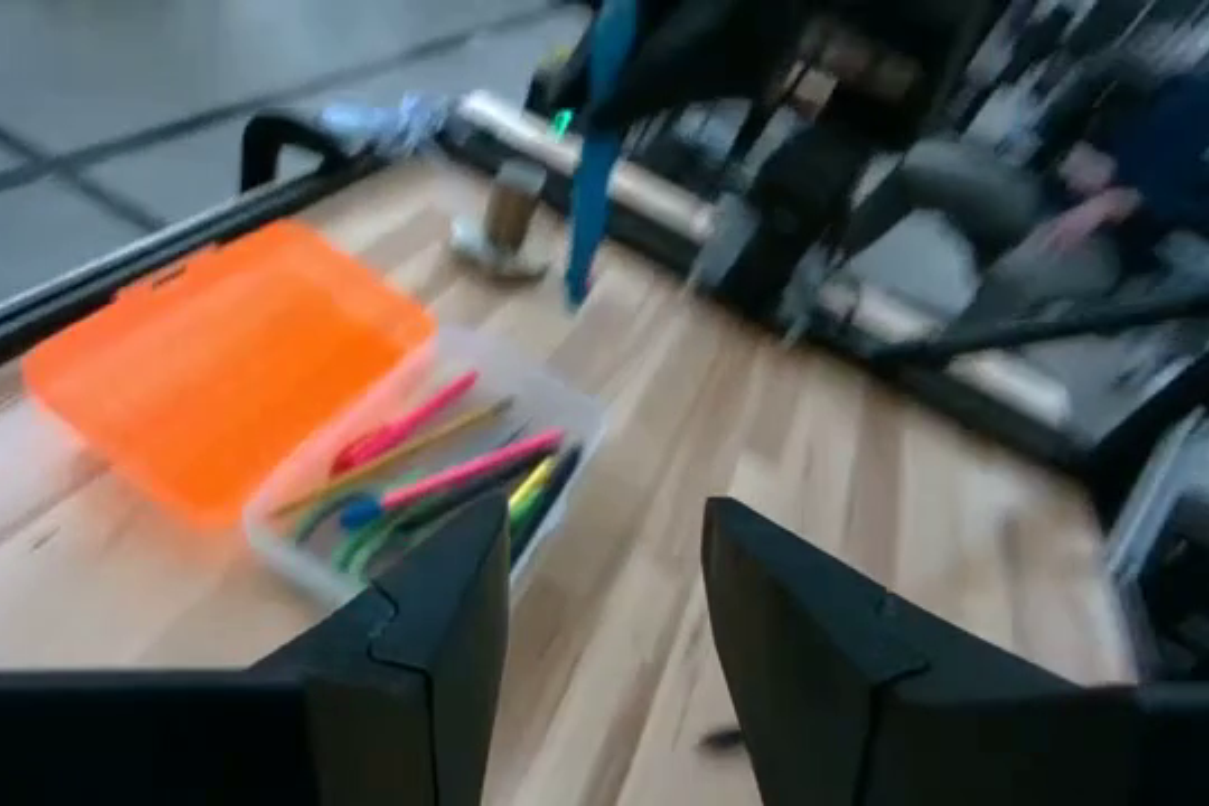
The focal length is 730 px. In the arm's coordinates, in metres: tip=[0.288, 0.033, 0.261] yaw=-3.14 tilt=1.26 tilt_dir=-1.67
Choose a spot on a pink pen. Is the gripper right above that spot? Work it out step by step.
Pink pen: pixel (379, 439)
Where the gripper would land: below the picture
Gap right in the picture ≈ -0.047 m
Gap up in the picture ≈ 0.256 m
Picture right, in the arm's axes = (cos(yaw), sin(yaw)) = (cos(-3.14), sin(-3.14)) = (-1.000, -0.002)
Picture up, in the arm's axes = (-sin(yaw), cos(yaw)) = (0.002, -1.000)
Move = gap right × picture right + gap up × picture up = -0.047 × (-1.000, -0.002) + 0.256 × (0.002, -1.000) = (0.048, -0.256) m
New position = tip + move = (0.288, 0.033) + (0.048, -0.256) = (0.336, -0.223) m
Length of the move = √(0.048² + (-0.256)²) = 0.260 m
Lined up (within 0.02 m)? 0.260 ≥ 0.02, so no
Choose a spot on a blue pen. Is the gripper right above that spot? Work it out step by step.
Blue pen: pixel (614, 34)
Where the gripper would land: below the picture
Gap right in the picture ≈ 0.003 m
Gap up in the picture ≈ 0.210 m
Picture right, in the arm's axes = (cos(yaw), sin(yaw)) = (cos(-3.14), sin(-3.14)) = (-1.000, -0.002)
Picture up, in the arm's axes = (-sin(yaw), cos(yaw)) = (0.002, -1.000)
Move = gap right × picture right + gap up × picture up = 0.003 × (-1.000, -0.002) + 0.210 × (0.002, -1.000) = (-0.003, -0.210) m
New position = tip + move = (0.288, 0.033) + (-0.003, -0.210) = (0.285, -0.177) m
Length of the move = √((-0.003)² + (-0.210)²) = 0.210 m
Lined up (within 0.02 m)? 0.210 ≥ 0.02, so no
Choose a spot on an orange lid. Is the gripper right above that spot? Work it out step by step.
Orange lid: pixel (236, 348)
Where the gripper would land: below the picture
Gap right in the picture ≈ -0.147 m
Gap up in the picture ≈ 0.302 m
Picture right, in the arm's axes = (cos(yaw), sin(yaw)) = (cos(-3.14), sin(-3.14)) = (-1.000, -0.002)
Picture up, in the arm's axes = (-sin(yaw), cos(yaw)) = (0.002, -1.000)
Move = gap right × picture right + gap up × picture up = -0.147 × (-1.000, -0.002) + 0.302 × (0.002, -1.000) = (0.148, -0.302) m
New position = tip + move = (0.288, 0.033) + (0.148, -0.302) = (0.436, -0.269) m
Length of the move = √(0.148² + (-0.302)²) = 0.336 m
Lined up (within 0.02 m)? 0.336 ≥ 0.02, so no
